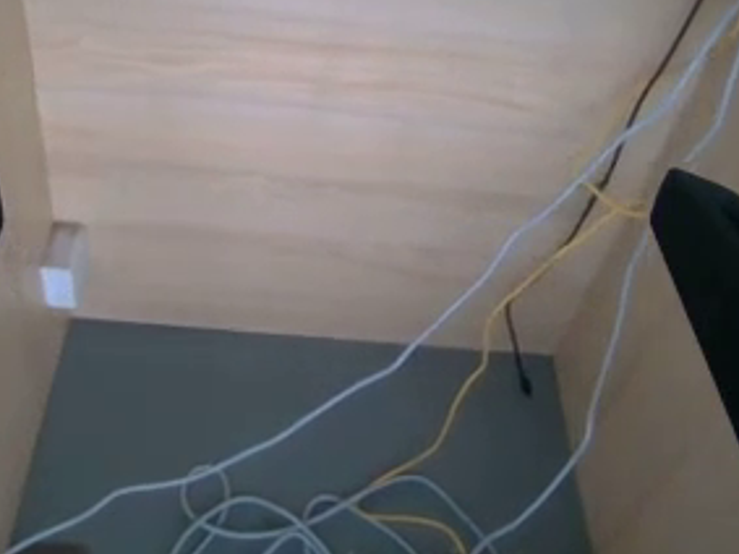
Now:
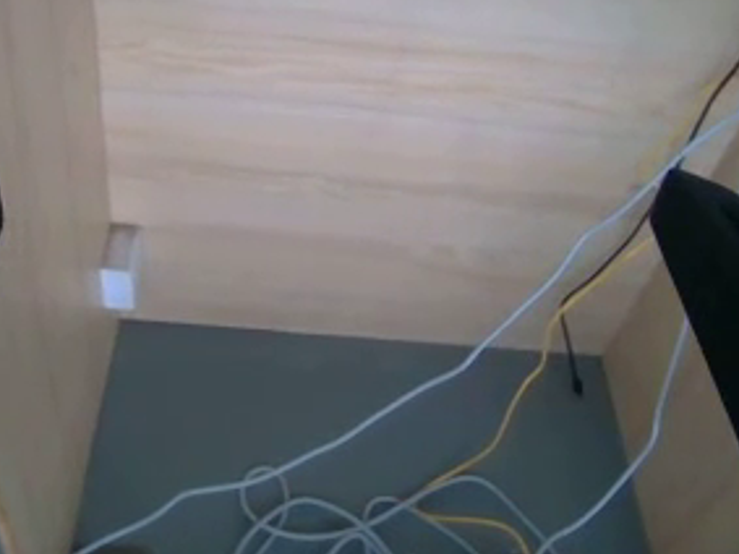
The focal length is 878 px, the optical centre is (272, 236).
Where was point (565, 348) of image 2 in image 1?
[510, 347]
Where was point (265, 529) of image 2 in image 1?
[203, 527]
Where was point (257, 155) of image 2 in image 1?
[193, 153]
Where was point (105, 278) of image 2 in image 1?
[47, 276]
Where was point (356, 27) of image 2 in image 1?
[283, 25]
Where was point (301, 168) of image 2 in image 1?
[238, 166]
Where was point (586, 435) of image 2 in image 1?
[531, 434]
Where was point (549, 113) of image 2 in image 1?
[481, 111]
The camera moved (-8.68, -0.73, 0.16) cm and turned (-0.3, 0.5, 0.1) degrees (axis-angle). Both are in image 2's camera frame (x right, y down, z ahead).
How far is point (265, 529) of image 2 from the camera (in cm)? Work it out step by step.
Same point in image 1: (203, 527)
Lens distortion: small
Corrected for the turn = (203, 527) rotated by (0.3, -0.5, -0.1) degrees = (196, 522)
Parallax in x = 196 - 265 = -69 px
Pixels from centre = 196 - 272 = -76 px
Depth = (focal length * move right - pixels from centre * move ahead) / parallax = (878 * (-8.68) - (-76) * 0.16) / (-69) = (-7621.04 - (-12.16)) / (-69) = -7608.88 / (-69) = 110.3 cm
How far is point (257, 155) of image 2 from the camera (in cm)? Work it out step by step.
Same point in image 1: (193, 153)
Lens distortion: small
Corrected for the turn = (193, 153) rotated by (0.3, -0.5, -0.1) degrees = (185, 148)
Parallax in x = 185 - 257 = -72 px
Pixels from centre = 185 - 272 = -87 px
Depth = (focal length * move right - pixels from centre * move ahead) / parallax = (878 * (-8.68) - (-87) * 0.16) / (-72) = (-7621.04 - (-13.92)) / (-72) = -7607.12 / (-72) = 105.7 cm
